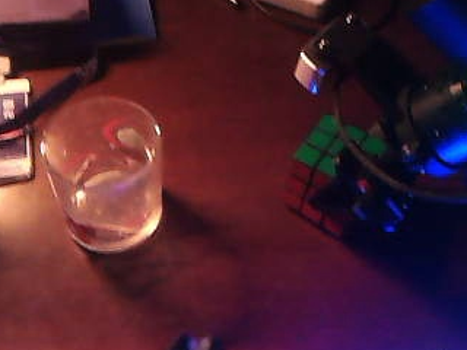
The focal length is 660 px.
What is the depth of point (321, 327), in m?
0.471
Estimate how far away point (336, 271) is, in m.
0.499
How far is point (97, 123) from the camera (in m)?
0.490
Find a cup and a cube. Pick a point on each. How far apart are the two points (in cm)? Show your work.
Cup: at (101, 190), depth ≈ 44.4 cm
Cube: at (321, 175), depth ≈ 48.1 cm
Offset across the image ≈ 15.1 cm
Depth offset = 48.1 - 44.4 = 3.7 cm
Straight-line distance = √(offset across the image² + depth offset²) = √(15.1² + 3.7²) = 15.5 cm
